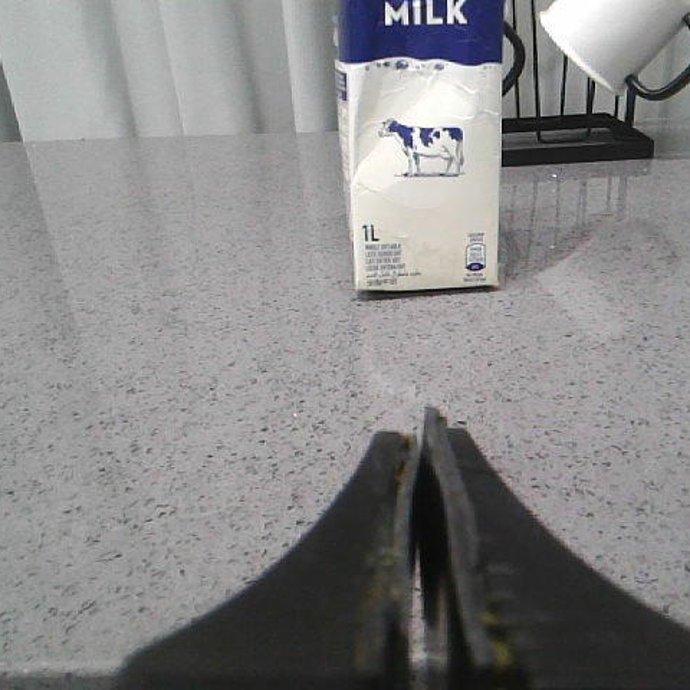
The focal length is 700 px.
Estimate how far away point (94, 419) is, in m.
0.273
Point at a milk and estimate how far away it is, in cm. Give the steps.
Location: (419, 61)
Endpoints: (341, 145), (500, 145)
Size in pixels = 500 - 341 = 159 px
True size ≈ 7.4 cm
Depth = focal length × true size / size in pixels = 700 × 7.4 / 159 = 32.6 cm
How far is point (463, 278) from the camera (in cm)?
35.6
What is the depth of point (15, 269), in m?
0.421
